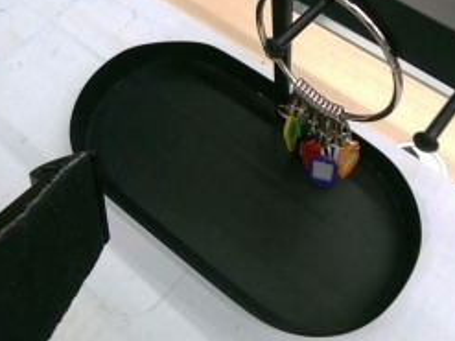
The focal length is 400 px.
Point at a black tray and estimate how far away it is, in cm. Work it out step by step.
Location: (304, 249)
Edges: (90, 82), (400, 288)
Apparent span = sqrt((400 - 90)^2 + (288 - 82)^2) = 372 px
Physical span: about 30.1 cm
Distance from the camera = focal length * physical span / apparent span = 400 * 30.1 / 372 = 32.4 cm
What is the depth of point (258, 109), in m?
0.357
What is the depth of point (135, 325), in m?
0.288
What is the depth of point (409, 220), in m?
0.297
